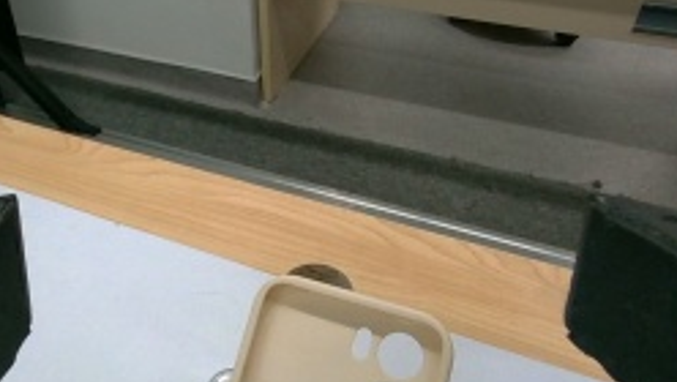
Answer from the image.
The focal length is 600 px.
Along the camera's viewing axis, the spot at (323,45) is 1928 mm out.
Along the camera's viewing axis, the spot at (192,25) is 1537 mm out.
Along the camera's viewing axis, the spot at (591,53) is 1924 mm out.
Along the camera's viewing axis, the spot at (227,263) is 391 mm out.
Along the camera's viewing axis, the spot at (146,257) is 390 mm out.
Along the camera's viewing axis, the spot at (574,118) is 1664 mm out.
